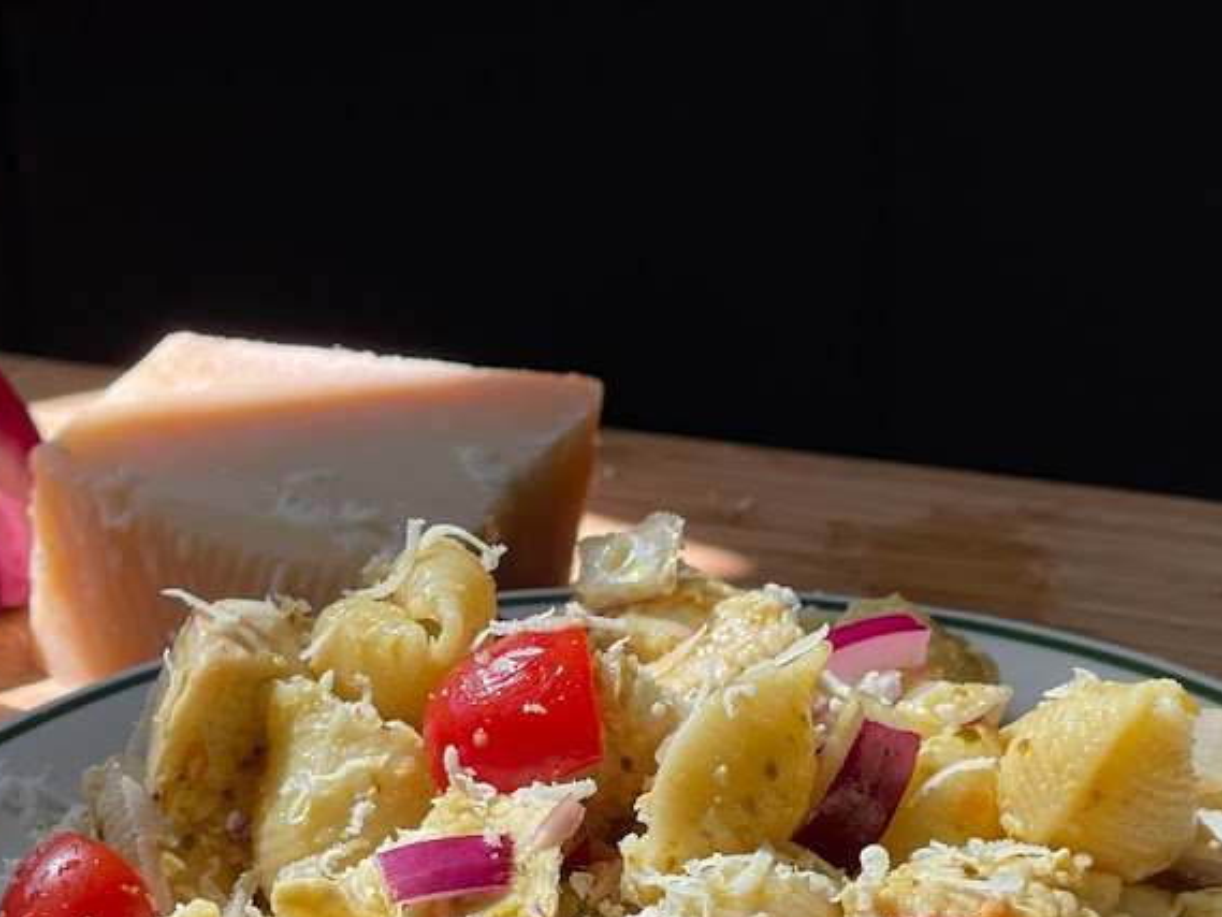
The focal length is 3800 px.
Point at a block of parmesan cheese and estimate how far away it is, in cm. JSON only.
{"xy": [288, 482], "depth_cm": 66.5}
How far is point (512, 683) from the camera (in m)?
0.477
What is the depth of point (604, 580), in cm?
53.1
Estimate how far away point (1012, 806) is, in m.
0.475
